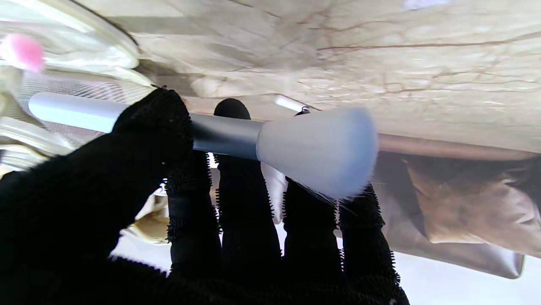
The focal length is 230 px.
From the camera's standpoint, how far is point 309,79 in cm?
19.3

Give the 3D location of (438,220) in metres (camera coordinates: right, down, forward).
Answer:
(0.317, 0.109, 0.415)

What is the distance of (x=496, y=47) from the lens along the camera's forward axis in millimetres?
105

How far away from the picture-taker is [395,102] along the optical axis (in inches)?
8.75

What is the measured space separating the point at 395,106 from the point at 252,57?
6.39 inches

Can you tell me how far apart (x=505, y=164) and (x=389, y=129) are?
0.719 ft

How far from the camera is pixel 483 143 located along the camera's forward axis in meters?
0.385

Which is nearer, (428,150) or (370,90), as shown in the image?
(370,90)

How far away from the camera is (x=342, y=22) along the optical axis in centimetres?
10.5

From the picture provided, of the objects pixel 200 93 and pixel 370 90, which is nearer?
pixel 370 90

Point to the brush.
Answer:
(237,135)

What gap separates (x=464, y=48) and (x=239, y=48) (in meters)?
0.121

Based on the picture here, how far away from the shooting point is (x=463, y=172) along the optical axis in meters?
0.416

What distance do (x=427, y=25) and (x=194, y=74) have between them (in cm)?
19.0

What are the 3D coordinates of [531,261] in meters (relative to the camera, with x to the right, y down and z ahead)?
(0.442, 0.167, 0.371)

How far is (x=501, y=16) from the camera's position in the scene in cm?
8.4

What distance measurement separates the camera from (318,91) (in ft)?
0.726

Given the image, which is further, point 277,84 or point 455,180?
point 455,180
